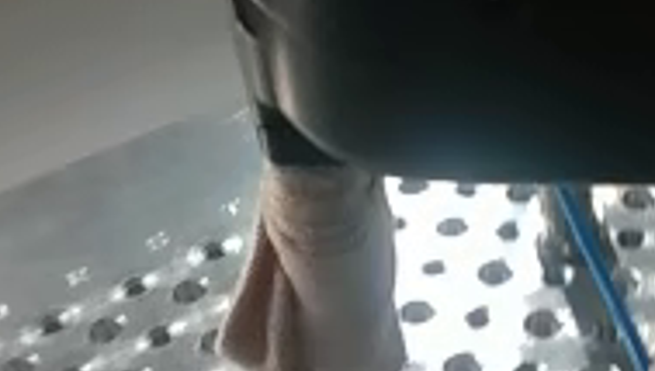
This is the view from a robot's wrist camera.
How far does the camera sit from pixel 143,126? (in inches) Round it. 12 in
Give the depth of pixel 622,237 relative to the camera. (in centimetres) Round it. 23 cm
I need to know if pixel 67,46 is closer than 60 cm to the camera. Yes
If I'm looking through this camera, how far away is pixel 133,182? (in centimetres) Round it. 29 cm
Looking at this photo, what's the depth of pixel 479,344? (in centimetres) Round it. 22 cm
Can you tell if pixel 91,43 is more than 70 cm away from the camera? No
